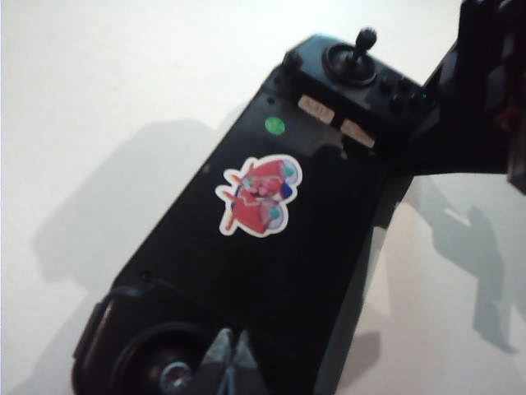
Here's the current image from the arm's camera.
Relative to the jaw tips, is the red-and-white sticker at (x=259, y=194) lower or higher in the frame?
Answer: Higher.
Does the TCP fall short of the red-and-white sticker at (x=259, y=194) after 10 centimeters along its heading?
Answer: No.
